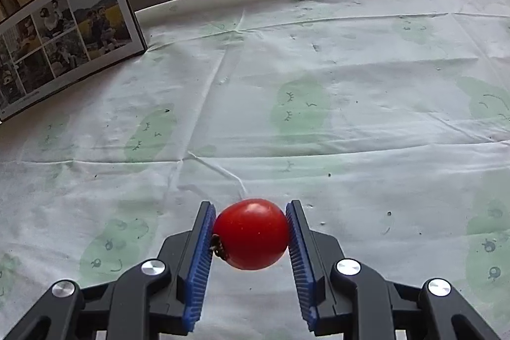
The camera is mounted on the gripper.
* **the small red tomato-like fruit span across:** 25 mm
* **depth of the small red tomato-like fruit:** 102 mm
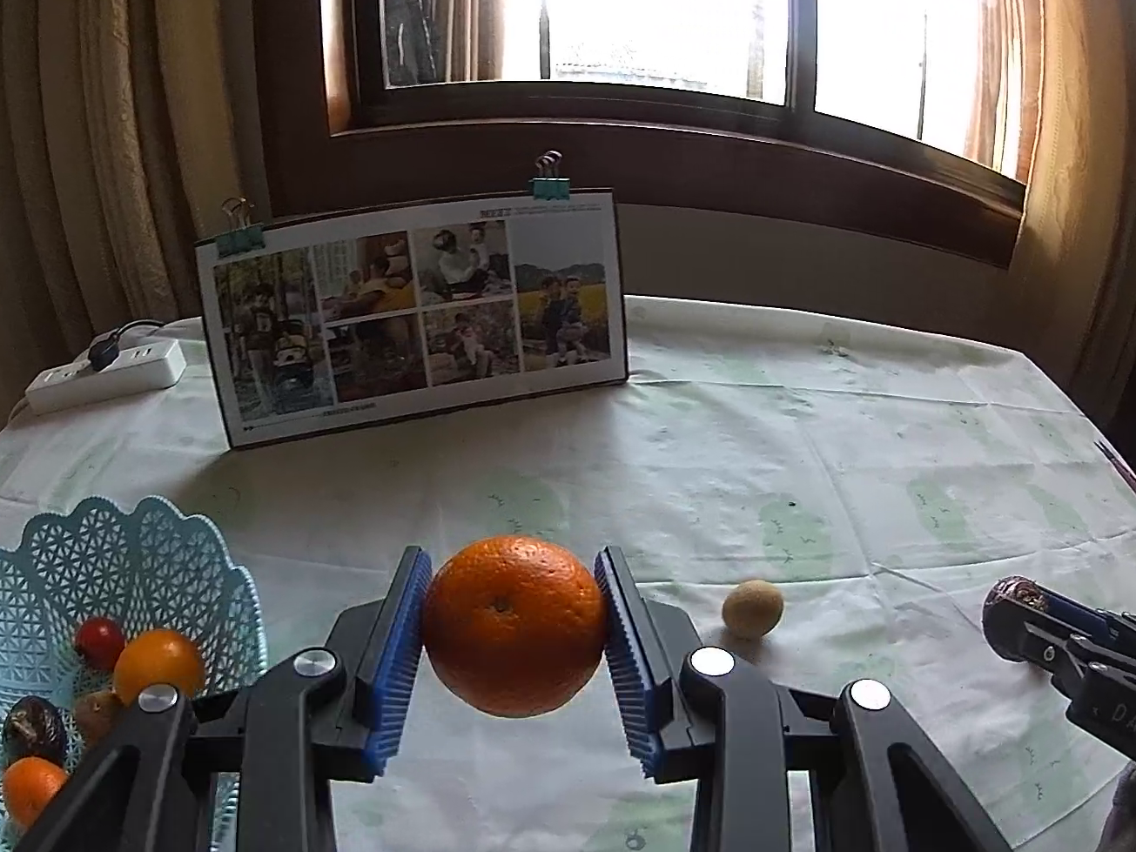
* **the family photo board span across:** 139 mm
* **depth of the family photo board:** 332 mm
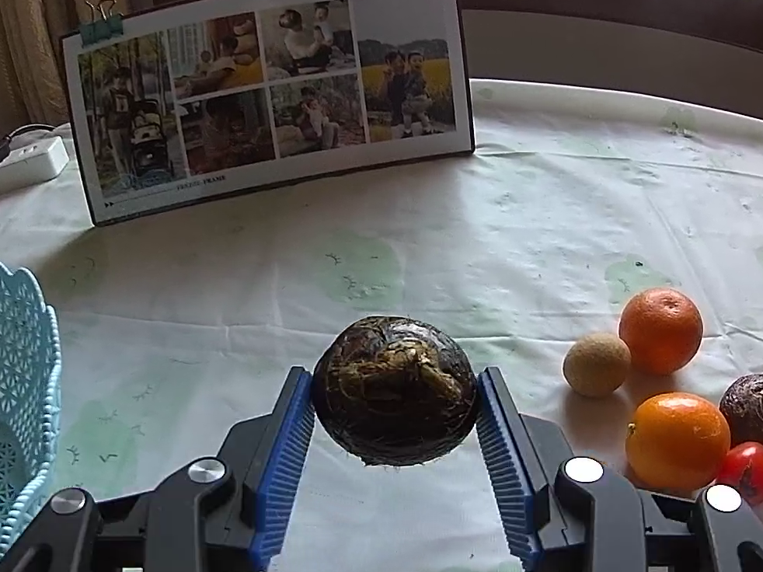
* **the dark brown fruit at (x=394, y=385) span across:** 39 mm
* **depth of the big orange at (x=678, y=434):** 134 mm
